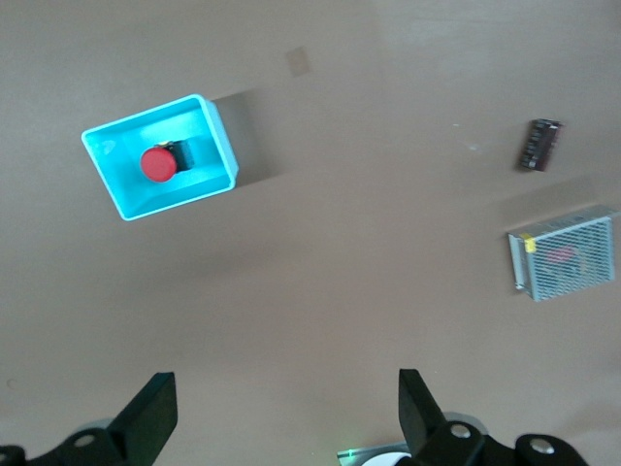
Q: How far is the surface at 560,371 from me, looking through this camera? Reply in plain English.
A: 611 mm or so.
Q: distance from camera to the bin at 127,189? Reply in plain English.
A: The camera is 459 mm from the bin at 127,189.
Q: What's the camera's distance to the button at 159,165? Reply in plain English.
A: The depth is 416 mm.
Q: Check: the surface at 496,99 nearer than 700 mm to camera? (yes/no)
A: Yes
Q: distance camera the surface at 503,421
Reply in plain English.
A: 649 mm.
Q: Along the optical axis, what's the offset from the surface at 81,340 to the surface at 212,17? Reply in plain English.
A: Estimated -155 mm.
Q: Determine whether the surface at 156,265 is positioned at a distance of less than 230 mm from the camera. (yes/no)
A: No
